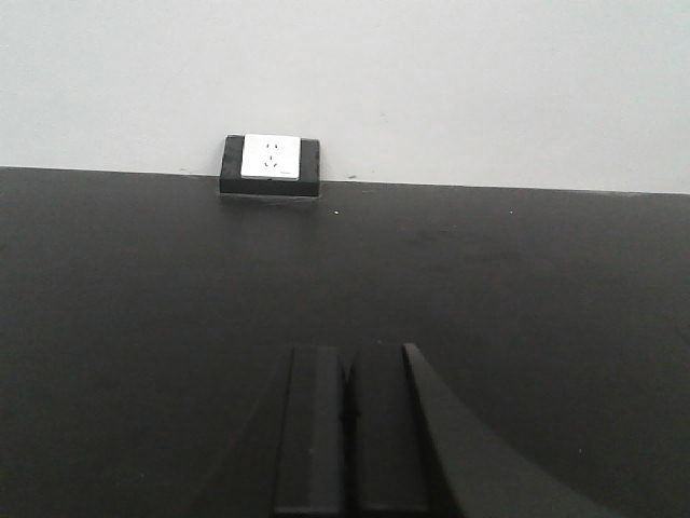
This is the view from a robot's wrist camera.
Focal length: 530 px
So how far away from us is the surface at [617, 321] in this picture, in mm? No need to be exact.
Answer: 510 millimetres or so.
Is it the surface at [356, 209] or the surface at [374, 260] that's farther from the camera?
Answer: Farther: the surface at [356, 209]
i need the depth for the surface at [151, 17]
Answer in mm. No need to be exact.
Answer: The camera is 763 millimetres from the surface at [151, 17].
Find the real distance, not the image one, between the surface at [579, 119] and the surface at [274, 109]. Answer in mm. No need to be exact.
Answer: roughly 483 millimetres
